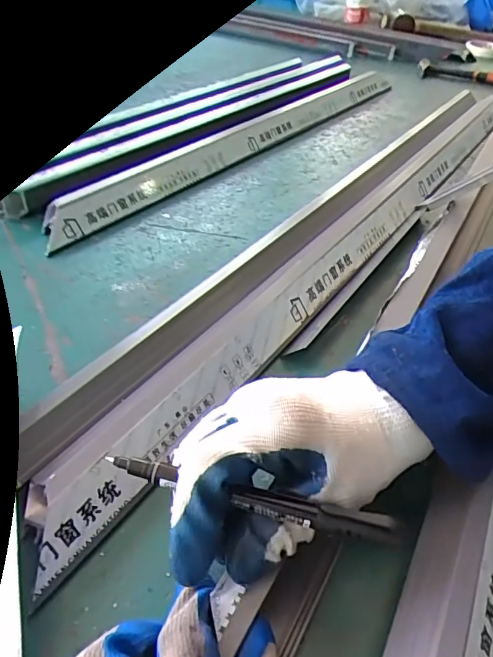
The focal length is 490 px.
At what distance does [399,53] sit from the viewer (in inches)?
40.98

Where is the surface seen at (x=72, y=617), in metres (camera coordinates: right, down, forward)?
(-0.082, 0.137, 0.232)

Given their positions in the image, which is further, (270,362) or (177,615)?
(270,362)

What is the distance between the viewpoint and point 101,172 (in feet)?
1.654

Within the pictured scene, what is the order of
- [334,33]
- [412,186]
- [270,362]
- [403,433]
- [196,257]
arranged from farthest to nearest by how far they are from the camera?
[334,33] → [412,186] → [196,257] → [270,362] → [403,433]

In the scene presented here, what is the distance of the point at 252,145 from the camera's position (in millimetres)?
623

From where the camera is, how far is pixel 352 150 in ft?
2.207

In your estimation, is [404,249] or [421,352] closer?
[421,352]

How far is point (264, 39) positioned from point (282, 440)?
1038 mm

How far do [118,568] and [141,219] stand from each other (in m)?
0.342

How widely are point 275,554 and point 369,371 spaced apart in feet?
0.315

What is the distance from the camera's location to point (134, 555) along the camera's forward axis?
0.255 metres

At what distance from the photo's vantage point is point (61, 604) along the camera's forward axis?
236mm

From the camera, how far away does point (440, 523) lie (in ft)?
0.853

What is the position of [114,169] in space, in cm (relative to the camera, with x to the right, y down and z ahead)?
(-14.0, -16.8, 52.1)

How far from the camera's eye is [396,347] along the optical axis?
0.828 ft

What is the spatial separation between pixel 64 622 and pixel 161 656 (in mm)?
70

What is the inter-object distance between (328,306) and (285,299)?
1.85 inches

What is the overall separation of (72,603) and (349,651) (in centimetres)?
13.4

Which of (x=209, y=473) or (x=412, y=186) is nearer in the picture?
(x=209, y=473)

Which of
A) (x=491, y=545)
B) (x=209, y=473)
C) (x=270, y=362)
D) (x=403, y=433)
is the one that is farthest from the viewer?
(x=270, y=362)

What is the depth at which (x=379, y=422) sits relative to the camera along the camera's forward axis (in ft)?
0.731

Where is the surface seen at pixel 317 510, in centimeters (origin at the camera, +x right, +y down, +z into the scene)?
(3.0, 7.8, 21.0)
